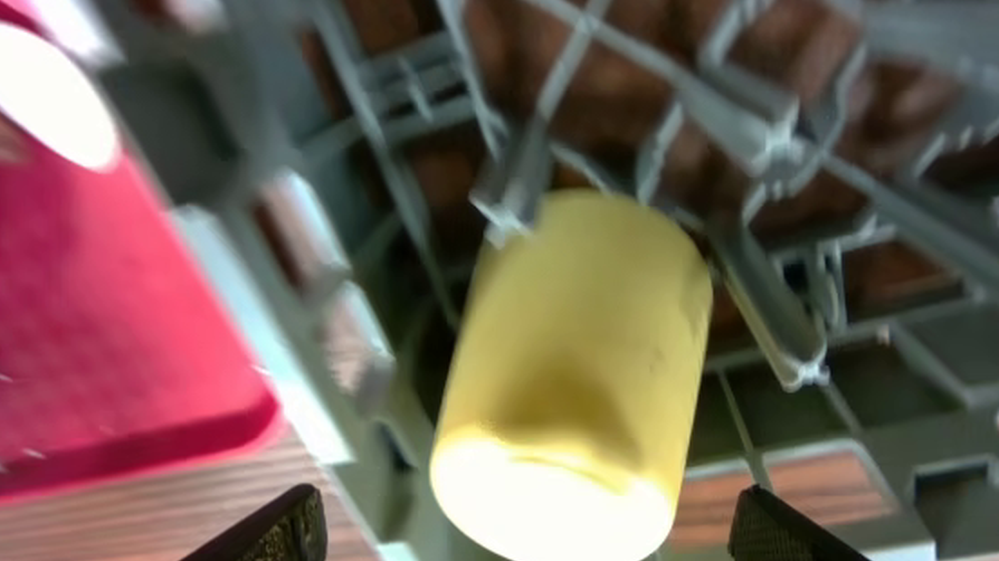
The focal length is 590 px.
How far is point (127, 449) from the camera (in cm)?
27.1
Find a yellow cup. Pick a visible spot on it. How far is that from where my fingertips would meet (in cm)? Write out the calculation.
Where the fingertips would meet: at (526, 515), depth ≈ 9.5 cm
Yellow cup: at (570, 382), depth ≈ 13.6 cm
Ahead = object depth − fingertip depth = 13.6 − 9.5 = 4.1 cm
Right of the fingertips ≈ 1.0 cm
Down from the fingertips ≈ -1.6 cm
Total distance = √(ahead² + right² + down²) = √(4.1² + 1.0² + (-1.6)²) = 4.5 cm
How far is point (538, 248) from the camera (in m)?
0.157
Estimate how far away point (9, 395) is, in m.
0.267
